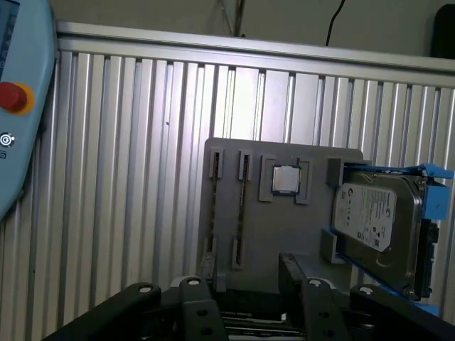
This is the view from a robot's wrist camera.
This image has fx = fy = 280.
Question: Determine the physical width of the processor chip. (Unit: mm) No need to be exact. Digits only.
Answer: 33

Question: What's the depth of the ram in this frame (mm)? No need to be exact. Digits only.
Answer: 356

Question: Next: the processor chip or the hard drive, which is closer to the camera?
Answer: hard drive

